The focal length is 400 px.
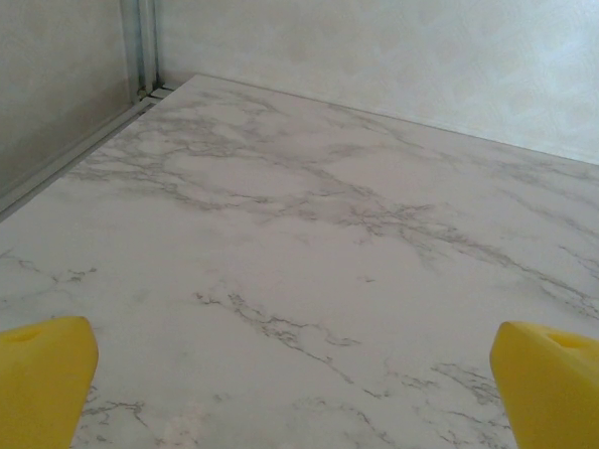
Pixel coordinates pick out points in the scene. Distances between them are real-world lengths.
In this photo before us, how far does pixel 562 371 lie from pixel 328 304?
0.17 m

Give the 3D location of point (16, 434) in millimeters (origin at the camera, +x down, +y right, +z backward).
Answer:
(38, -51, -70)

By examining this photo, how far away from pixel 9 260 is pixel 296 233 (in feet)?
0.59

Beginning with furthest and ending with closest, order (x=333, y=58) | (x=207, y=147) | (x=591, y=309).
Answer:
1. (x=333, y=58)
2. (x=207, y=147)
3. (x=591, y=309)

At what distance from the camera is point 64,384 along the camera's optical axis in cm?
8.4

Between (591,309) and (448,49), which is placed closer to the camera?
(591,309)

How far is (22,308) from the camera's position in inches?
8.12

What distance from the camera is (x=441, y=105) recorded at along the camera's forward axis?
459 millimetres

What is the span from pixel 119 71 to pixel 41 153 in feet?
0.48

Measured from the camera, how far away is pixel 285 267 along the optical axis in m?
0.26

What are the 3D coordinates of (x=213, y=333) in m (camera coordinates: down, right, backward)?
(0.059, -0.047, -0.214)

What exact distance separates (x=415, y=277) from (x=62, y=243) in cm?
23.2

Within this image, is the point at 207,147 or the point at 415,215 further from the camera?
the point at 207,147

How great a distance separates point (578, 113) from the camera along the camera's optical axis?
43.3 cm

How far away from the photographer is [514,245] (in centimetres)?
31.8

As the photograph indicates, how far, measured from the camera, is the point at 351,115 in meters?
0.46

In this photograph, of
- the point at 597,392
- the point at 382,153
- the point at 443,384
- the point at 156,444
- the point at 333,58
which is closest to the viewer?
the point at 597,392

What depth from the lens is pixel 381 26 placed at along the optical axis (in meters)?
0.42

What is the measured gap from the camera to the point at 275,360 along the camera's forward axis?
208 mm

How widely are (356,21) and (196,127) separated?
208 millimetres

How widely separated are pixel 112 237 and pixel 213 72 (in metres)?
0.31

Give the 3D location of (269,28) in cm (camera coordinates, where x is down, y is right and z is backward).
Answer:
(-22.5, -3.5, -44.7)
